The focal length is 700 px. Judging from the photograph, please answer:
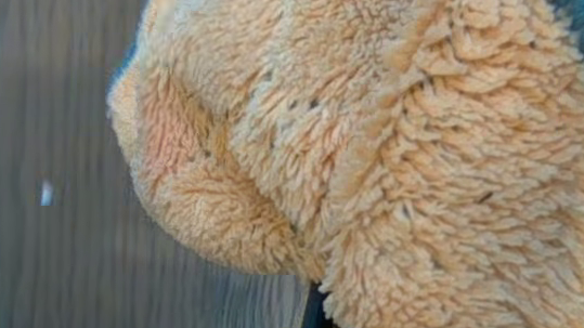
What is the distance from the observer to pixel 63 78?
1.269ft

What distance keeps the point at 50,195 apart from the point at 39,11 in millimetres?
101

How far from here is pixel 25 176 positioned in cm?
40.7

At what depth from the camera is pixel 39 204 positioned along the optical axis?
41.2 centimetres

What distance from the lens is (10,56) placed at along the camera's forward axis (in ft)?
1.267

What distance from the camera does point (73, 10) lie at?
1.231 ft

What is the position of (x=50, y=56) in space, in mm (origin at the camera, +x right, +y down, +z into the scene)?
(-127, -55, 384)

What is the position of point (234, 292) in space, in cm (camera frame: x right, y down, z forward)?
(-3.6, 7.9, 41.9)

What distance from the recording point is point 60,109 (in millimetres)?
393

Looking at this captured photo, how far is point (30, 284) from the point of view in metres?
0.429

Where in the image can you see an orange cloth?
(413, 131)

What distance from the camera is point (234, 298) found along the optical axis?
1.379ft

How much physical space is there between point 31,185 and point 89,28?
98 mm
